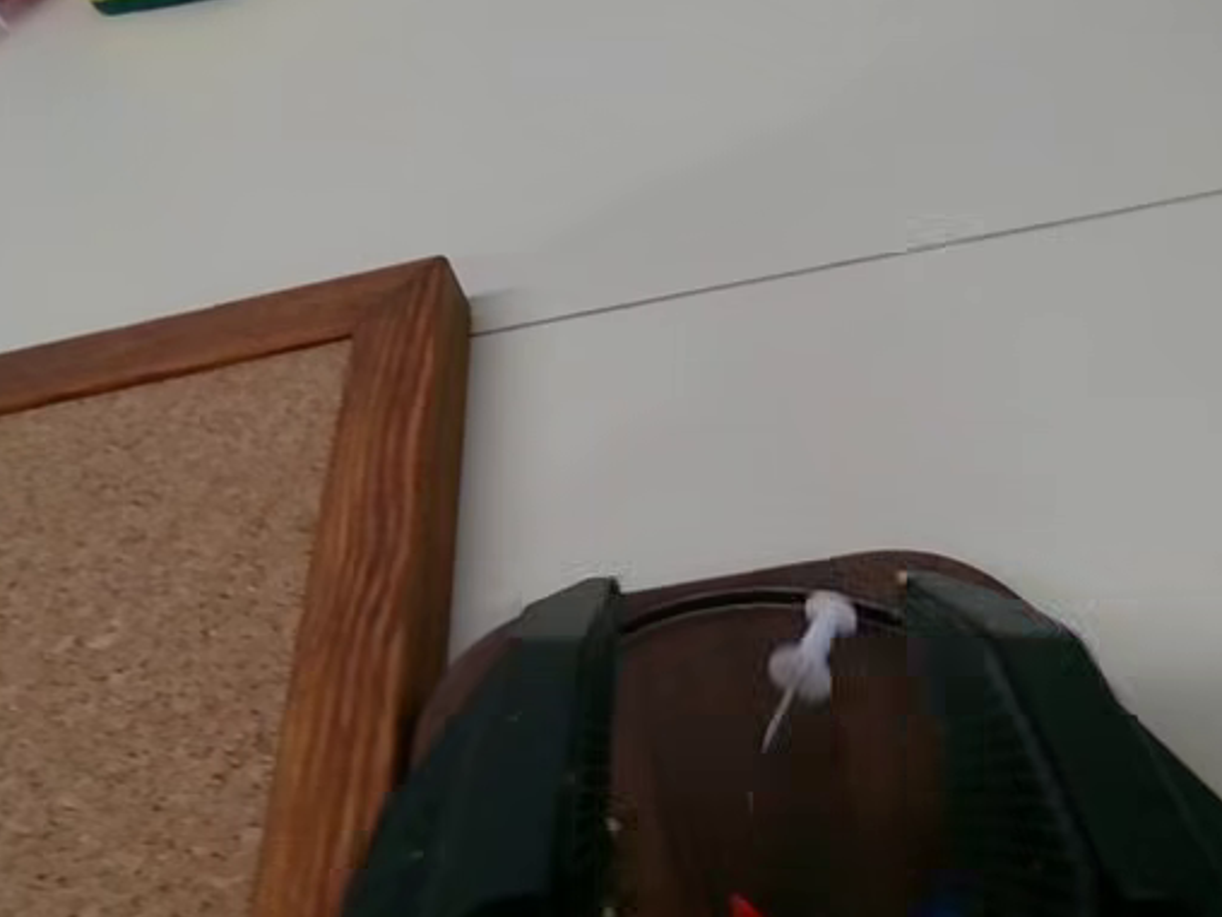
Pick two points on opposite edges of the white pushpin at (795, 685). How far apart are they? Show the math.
Actual span: about 2.2 cm
Edge pixels: (774, 738), (832, 593)
Apparent span = sqrt((832 - 774)^2 + (738 - 593)^2) = 156 px
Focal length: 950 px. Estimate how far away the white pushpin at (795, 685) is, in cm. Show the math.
Depth = focal length * actual span / apparent span = 950 * 2.2 / 156 = 13.4 cm
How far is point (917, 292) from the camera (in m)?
0.180
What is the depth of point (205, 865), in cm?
13.5
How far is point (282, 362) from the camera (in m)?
0.195
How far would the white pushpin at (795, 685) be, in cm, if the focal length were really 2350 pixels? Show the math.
Depth = focal length * actual span / apparent span = 2350 * 2.2 / 156 = 33.1 cm
